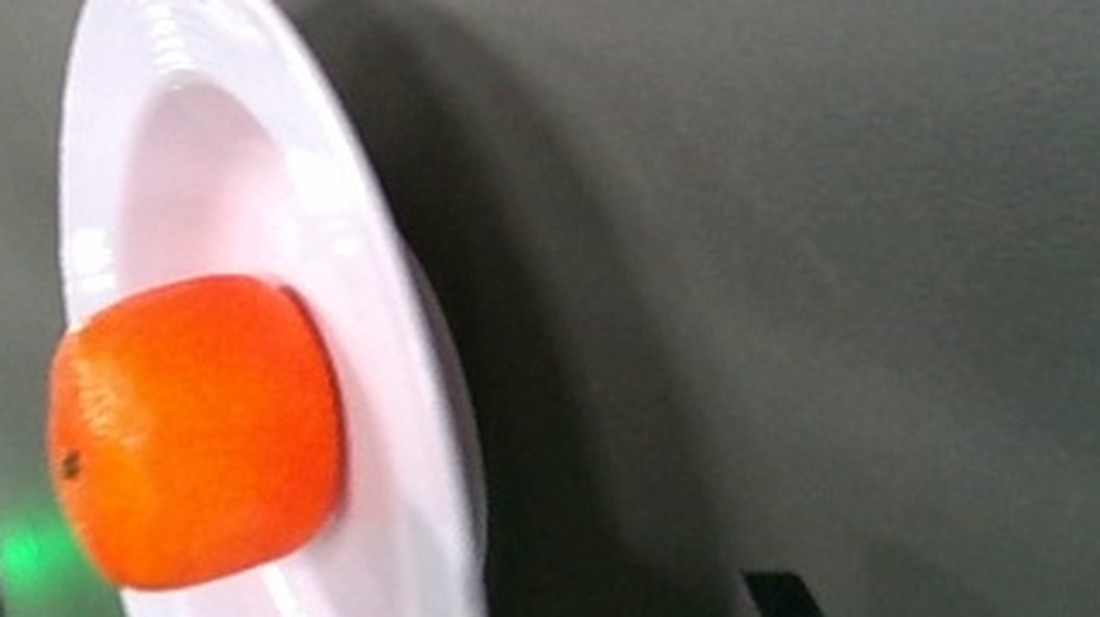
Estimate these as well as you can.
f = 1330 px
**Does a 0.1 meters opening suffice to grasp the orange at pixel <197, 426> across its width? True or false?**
True

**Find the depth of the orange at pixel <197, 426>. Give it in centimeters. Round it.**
Close to 27 centimeters.

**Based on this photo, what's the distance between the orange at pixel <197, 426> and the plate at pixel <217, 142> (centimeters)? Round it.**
roughly 7 centimeters

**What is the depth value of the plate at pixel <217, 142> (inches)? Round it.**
I'd estimate 12 inches.

